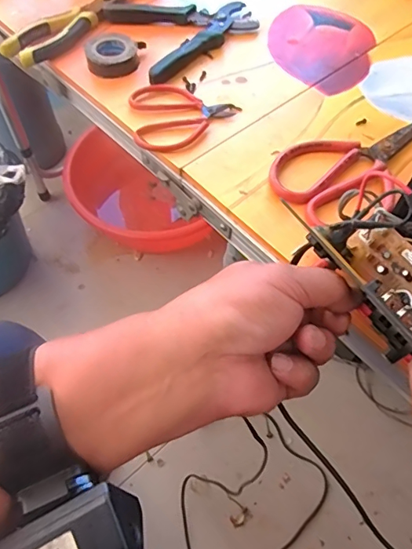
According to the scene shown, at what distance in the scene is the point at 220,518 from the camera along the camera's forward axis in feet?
2.517

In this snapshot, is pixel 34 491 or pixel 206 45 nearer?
pixel 34 491

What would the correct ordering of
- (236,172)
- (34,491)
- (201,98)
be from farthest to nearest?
(201,98), (236,172), (34,491)

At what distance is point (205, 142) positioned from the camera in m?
0.453

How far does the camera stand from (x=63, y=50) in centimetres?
52.0

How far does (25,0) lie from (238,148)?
358 millimetres

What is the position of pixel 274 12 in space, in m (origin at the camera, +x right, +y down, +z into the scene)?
(0.082, -0.317, 0.572)

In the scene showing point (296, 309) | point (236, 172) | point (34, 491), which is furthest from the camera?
point (236, 172)

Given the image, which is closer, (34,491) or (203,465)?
(34,491)

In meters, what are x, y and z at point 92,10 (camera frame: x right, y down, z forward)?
(-0.131, -0.303, 0.545)

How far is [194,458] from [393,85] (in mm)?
637

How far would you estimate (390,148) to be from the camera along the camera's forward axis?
444 millimetres

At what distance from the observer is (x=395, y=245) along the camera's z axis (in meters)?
0.348

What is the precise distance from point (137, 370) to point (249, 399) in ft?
0.202

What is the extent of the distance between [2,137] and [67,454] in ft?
3.387

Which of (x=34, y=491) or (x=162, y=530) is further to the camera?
(x=162, y=530)

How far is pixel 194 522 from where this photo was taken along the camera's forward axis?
0.762 metres

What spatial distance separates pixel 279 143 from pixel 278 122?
0.029 meters

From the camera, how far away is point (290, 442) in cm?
84.0

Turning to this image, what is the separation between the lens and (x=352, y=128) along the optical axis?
1.534 feet

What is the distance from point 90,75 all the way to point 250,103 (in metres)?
0.173

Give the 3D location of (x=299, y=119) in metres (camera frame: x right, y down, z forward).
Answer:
(0.093, -0.154, 0.471)

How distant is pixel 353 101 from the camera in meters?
0.488
